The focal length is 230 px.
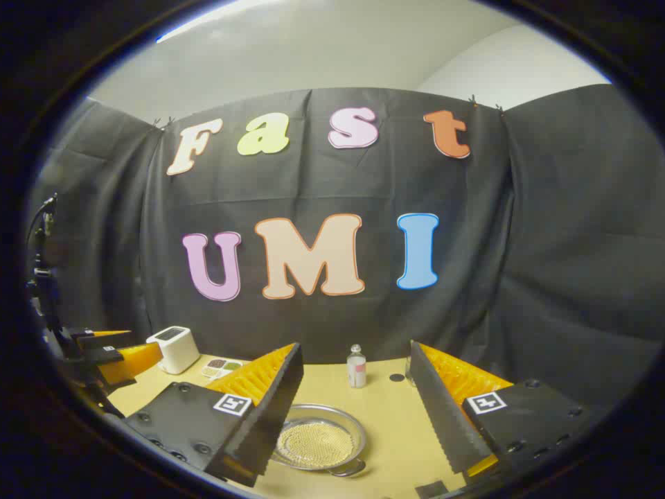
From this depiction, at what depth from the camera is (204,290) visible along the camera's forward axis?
31.10 inches

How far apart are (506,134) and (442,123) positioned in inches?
12.54

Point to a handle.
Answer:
[348,473]

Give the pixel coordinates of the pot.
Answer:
[318, 436]

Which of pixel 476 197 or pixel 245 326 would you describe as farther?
pixel 245 326

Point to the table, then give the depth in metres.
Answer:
(391, 423), 0.411 metres

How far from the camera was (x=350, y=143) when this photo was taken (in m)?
0.739

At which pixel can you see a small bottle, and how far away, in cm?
[356, 367], 60.5 cm

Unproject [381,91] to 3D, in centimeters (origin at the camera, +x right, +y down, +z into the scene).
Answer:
(17.9, -76.1, 70.2)

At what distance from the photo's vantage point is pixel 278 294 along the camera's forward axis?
0.778 m

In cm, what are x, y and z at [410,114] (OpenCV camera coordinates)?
(29.4, -62.8, 70.5)

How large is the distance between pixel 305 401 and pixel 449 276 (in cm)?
72.2

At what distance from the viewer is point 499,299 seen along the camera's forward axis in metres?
0.704

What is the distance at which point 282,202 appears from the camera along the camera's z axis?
0.758m

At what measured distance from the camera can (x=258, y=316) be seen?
0.791 meters

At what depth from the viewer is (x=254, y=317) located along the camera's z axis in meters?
0.793

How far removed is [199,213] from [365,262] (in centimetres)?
68.4

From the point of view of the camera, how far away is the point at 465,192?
725 mm

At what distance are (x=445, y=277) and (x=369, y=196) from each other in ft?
1.452
